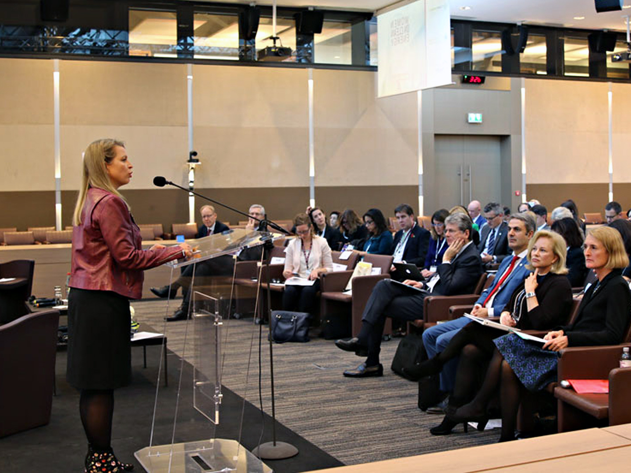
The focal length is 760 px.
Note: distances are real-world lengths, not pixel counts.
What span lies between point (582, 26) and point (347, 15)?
5.39 m

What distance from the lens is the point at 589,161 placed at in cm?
1683

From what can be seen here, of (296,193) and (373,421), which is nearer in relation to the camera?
(373,421)

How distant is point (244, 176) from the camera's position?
14.3 m

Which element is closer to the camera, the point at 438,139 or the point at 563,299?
the point at 563,299

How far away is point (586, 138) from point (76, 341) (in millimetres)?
15419

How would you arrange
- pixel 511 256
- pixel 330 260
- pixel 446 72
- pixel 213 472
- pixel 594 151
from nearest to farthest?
pixel 213 472 → pixel 511 256 → pixel 330 260 → pixel 446 72 → pixel 594 151

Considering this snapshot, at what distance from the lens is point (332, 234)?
9734 millimetres

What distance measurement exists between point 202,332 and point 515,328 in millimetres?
1824

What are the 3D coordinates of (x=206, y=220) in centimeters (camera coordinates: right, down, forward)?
(-135, -20, 952)

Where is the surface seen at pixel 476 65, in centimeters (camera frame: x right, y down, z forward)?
(335, -357, 1567)

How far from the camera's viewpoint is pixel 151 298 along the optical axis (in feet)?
36.4

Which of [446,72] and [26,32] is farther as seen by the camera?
[26,32]

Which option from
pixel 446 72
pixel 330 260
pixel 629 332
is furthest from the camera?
pixel 446 72

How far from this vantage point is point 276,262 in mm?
8819

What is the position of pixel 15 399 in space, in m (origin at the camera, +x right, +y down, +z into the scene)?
(-1.73, 0.94, 4.46)

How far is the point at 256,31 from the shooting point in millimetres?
14419

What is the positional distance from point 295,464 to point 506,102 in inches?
522

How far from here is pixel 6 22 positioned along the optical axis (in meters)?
13.2

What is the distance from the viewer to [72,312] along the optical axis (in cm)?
343

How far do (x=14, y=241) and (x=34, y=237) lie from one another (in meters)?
0.31

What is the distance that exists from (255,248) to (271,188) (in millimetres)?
8075

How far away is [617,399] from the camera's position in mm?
3376
